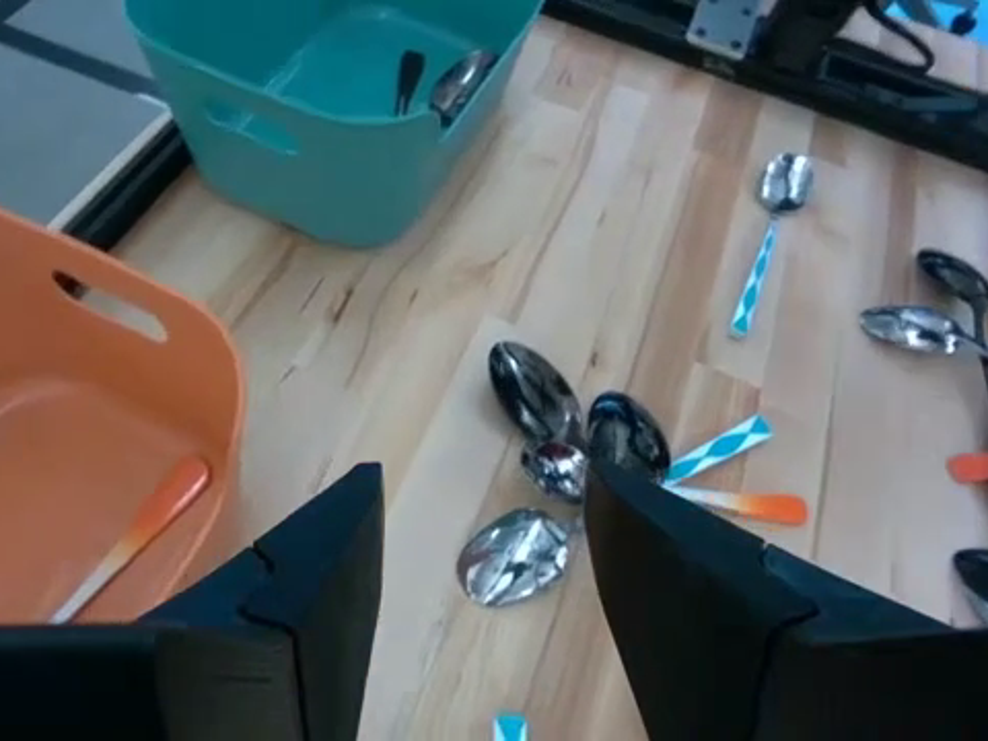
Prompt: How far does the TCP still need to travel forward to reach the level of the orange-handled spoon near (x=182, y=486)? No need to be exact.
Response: Approx. 20 cm.

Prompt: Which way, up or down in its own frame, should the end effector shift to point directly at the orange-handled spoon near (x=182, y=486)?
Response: Shift down.

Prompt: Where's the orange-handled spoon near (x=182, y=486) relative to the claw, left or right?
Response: Left!

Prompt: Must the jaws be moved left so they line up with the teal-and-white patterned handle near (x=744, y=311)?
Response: No.

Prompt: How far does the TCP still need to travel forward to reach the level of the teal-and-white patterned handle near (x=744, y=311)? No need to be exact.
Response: Estimated 33 cm.

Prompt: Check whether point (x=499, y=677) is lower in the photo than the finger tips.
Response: Yes.

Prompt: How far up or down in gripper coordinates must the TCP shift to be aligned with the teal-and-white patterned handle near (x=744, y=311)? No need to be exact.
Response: Shift 5 cm down.

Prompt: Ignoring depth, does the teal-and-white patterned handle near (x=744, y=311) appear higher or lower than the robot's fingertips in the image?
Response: In the image, the teal-and-white patterned handle near (x=744, y=311) appears higher than the robot's fingertips.

